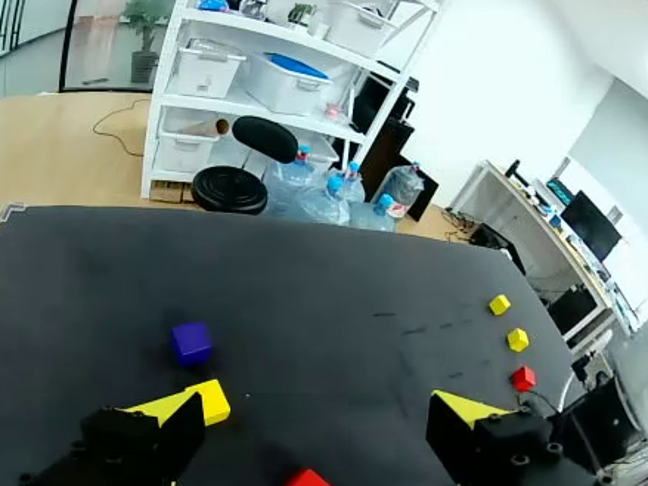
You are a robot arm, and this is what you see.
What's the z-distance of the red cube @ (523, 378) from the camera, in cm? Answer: About 41.0 cm
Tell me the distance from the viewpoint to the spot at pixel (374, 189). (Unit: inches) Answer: About 83.3 in
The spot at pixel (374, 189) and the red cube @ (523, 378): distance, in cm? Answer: About 180.5 cm
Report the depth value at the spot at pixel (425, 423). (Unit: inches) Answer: About 12.2 in
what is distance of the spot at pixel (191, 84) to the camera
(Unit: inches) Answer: About 45.4 in
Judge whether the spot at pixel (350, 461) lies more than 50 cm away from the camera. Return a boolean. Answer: False
